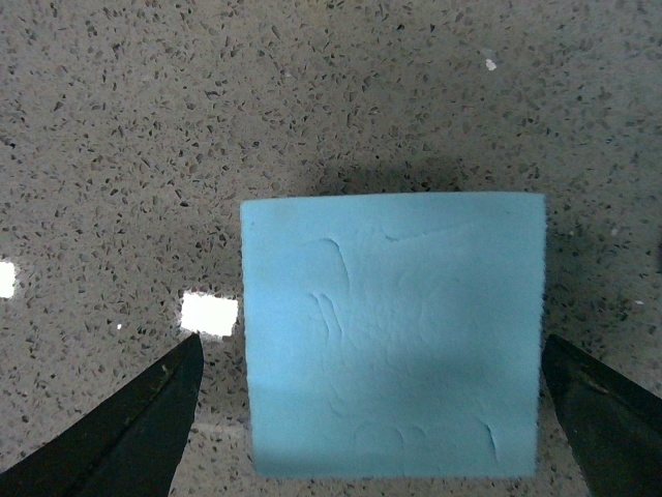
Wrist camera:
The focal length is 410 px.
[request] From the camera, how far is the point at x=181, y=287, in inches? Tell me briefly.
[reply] The point at x=181, y=287 sits 5.5in from the camera.
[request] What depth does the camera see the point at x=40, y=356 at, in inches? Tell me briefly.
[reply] Seen from the camera, the point at x=40, y=356 lies at a depth of 5.7in.
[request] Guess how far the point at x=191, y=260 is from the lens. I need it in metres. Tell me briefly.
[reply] Seen from the camera, the point at x=191, y=260 lies at a depth of 0.139m.
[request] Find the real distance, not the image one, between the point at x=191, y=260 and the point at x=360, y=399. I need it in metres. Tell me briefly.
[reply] The 3D distance between the point at x=191, y=260 and the point at x=360, y=399 comes to 0.082m.
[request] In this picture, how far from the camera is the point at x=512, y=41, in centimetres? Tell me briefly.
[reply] From the viewpoint of this photo, the point at x=512, y=41 is 12.9cm away.
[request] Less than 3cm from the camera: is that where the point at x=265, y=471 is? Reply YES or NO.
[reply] NO
